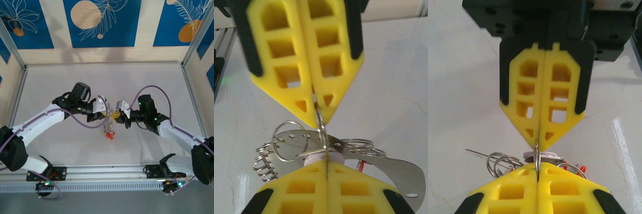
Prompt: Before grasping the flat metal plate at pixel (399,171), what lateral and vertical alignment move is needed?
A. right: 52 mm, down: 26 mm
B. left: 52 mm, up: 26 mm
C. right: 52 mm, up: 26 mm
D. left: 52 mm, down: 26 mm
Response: A

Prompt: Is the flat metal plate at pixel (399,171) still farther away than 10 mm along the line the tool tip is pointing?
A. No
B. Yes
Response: B

